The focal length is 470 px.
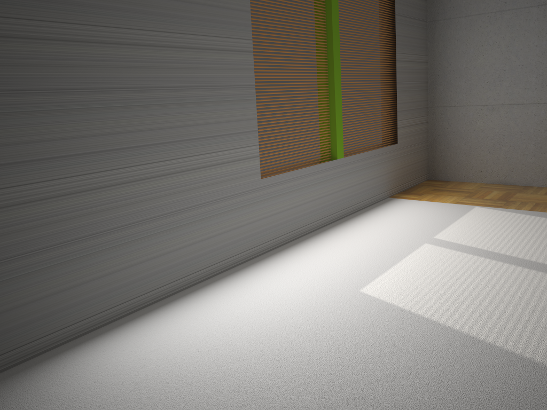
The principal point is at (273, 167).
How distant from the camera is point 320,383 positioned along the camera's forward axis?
7.32 feet

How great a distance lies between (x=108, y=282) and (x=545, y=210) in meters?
4.48

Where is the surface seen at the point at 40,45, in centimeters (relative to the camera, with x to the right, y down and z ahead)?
(-126, -66, 256)

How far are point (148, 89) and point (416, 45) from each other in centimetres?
460

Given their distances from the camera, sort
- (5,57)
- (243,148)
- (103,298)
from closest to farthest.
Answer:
(5,57)
(103,298)
(243,148)

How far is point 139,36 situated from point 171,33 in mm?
268

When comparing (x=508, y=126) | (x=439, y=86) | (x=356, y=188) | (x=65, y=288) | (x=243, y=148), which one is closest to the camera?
(x=65, y=288)

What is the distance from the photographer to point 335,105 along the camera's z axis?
16.3ft

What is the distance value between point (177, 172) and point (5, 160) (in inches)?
45.0

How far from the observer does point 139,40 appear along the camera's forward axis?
10.00 feet

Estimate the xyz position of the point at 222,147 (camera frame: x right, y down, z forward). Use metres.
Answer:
(-0.40, -0.15, 3.68)

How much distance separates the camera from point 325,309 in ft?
9.85

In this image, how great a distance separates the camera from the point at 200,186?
11.5 feet

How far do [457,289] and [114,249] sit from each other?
2274 mm

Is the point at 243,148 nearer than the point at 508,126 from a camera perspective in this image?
Yes

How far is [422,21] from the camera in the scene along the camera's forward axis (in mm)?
6675

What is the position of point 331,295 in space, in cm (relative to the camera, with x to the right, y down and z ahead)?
(40, 87, 321)

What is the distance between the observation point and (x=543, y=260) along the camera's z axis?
11.9ft

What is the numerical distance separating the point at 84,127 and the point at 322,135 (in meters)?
2.69

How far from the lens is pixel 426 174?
23.1ft

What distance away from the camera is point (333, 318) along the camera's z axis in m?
2.88

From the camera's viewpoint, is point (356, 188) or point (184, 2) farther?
point (356, 188)

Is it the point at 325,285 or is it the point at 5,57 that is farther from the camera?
the point at 325,285
